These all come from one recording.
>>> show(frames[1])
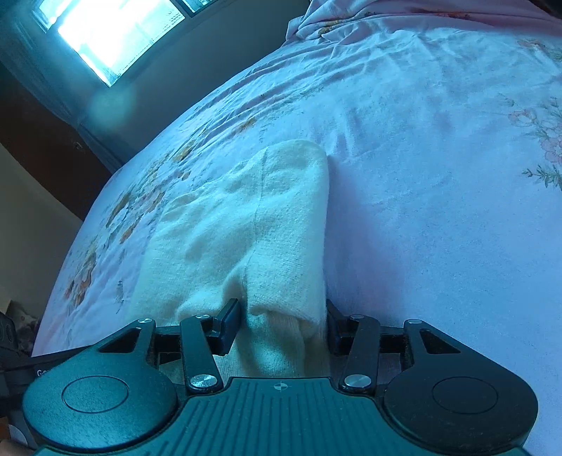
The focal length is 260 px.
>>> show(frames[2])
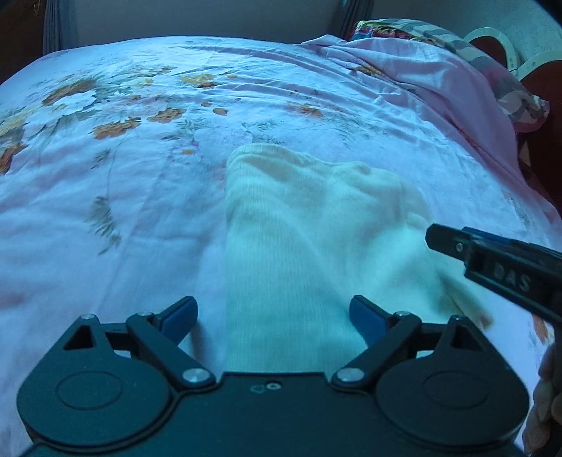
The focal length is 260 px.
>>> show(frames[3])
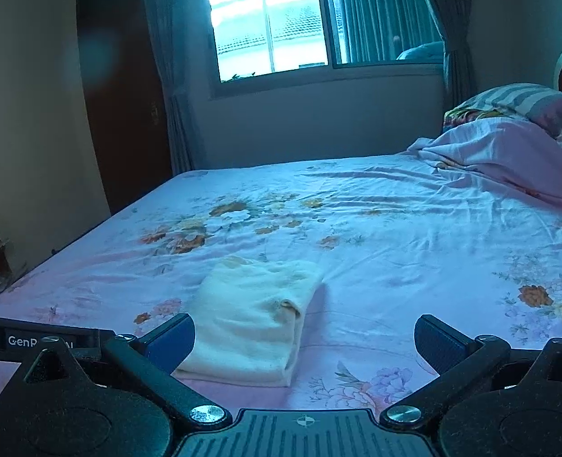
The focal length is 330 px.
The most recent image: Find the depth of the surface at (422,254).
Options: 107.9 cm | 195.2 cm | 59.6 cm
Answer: 59.6 cm
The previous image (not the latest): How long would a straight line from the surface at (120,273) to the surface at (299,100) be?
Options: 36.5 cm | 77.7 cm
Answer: 36.5 cm
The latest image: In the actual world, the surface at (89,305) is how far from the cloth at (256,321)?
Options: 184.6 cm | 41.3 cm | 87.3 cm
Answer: 41.3 cm
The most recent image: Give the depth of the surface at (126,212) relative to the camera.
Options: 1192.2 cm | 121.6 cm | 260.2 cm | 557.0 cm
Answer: 121.6 cm
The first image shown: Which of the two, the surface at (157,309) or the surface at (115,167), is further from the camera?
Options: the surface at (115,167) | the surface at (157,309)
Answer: the surface at (115,167)
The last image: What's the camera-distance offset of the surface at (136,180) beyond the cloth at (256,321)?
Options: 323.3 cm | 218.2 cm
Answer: 218.2 cm
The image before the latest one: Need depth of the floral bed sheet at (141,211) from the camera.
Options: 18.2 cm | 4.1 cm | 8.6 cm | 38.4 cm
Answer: 18.2 cm
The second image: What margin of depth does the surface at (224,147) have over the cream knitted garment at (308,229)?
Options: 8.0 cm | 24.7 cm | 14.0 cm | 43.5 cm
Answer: 8.0 cm
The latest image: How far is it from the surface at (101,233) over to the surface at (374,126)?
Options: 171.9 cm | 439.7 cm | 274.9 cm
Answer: 171.9 cm
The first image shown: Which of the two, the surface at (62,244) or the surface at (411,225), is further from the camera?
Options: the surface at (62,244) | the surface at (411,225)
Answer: the surface at (62,244)
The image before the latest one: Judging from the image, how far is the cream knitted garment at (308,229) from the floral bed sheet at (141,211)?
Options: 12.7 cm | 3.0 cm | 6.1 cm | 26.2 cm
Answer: 12.7 cm
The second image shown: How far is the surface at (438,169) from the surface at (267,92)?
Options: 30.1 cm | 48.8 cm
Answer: 30.1 cm
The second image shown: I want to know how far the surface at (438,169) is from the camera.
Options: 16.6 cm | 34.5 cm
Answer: 34.5 cm
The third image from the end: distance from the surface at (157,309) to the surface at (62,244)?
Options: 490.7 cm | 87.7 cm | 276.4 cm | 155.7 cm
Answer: 276.4 cm
